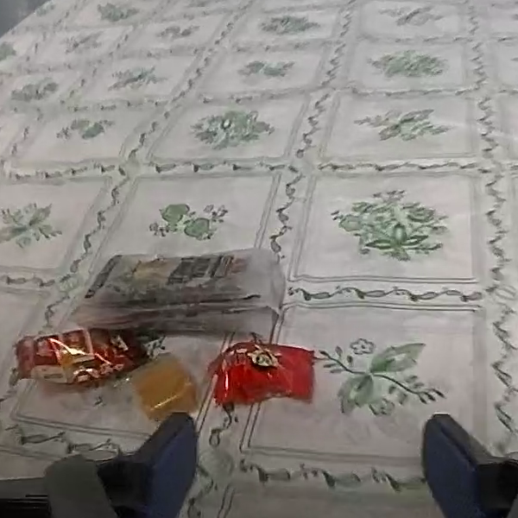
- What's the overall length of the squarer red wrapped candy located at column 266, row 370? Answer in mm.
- 38 mm
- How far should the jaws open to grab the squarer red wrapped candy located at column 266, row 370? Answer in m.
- 0.02 m
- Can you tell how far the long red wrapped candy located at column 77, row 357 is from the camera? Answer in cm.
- 24 cm
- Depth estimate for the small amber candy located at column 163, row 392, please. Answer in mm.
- 236 mm
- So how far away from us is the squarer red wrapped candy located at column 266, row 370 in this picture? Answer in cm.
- 23 cm
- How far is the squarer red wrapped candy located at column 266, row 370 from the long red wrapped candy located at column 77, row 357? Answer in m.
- 0.08 m
